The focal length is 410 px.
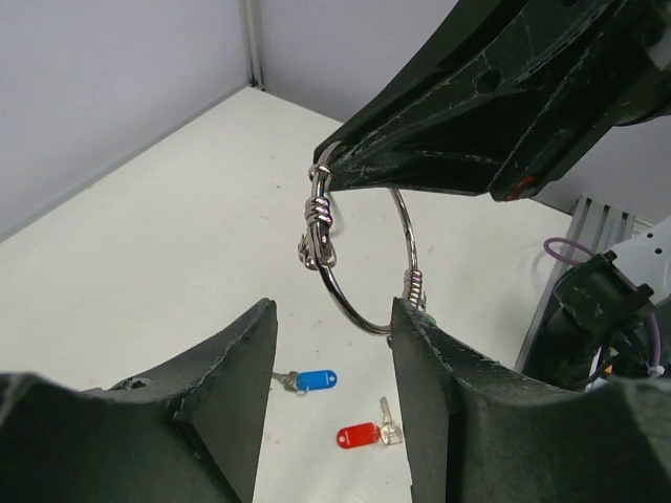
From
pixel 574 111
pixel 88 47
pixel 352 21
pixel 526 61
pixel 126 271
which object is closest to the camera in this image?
pixel 526 61

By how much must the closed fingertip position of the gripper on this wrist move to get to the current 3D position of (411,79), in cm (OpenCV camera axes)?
(3.0, -8.8, 1.3)

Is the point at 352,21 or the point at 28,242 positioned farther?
the point at 352,21

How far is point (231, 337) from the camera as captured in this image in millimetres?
102

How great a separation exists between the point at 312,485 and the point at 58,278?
444 mm

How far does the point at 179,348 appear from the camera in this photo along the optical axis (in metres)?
0.509

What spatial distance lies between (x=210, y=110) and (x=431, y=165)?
29.90 inches

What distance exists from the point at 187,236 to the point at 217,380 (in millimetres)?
588

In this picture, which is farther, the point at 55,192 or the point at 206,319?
the point at 55,192

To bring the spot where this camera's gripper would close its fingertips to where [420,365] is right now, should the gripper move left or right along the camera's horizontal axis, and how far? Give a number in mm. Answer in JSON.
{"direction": "right", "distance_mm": 20}

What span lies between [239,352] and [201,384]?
2.1cm

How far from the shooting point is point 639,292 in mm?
400

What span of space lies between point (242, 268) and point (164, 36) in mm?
454

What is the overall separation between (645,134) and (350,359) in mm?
543

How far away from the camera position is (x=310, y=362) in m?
0.504

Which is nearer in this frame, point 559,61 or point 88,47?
point 559,61

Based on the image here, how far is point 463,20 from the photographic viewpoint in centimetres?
15.0

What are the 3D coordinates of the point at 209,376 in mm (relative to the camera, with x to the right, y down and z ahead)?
(-24, 23, 77)

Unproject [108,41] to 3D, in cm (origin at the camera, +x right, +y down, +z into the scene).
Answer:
(-35.7, -33.6, 63.7)

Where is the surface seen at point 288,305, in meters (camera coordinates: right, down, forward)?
(-0.063, 0.067, 0.552)

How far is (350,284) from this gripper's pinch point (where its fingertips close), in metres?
0.429

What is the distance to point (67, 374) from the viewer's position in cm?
48.3

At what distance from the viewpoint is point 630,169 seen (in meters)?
0.642

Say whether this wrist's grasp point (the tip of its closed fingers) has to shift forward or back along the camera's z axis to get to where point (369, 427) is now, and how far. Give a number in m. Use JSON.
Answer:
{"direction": "forward", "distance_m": 0.305}

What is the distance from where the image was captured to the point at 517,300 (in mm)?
571

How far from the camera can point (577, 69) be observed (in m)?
0.134

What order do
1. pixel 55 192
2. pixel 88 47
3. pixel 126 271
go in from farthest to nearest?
1. pixel 55 192
2. pixel 88 47
3. pixel 126 271
